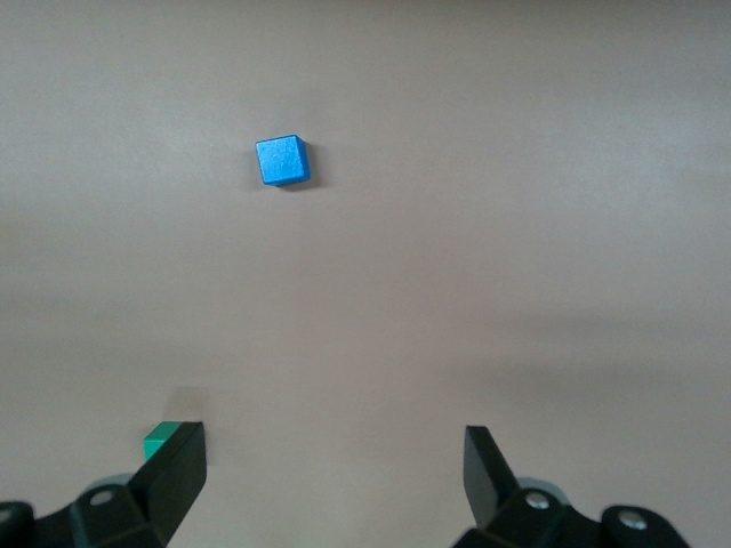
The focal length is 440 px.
Depth estimate for the point at (255, 426), please. Report lengths in cm.
Answer:
Somewhere near 61.0 centimetres.
Can you tell me whether the point at (122, 498) or the point at (311, 472) is closer to the camera?
Answer:
The point at (122, 498) is nearer.
What distance separates the point at (63, 67) from the camera? Report lengths in cm.
Answer:
Roughly 54.5 centimetres from the viewpoint.
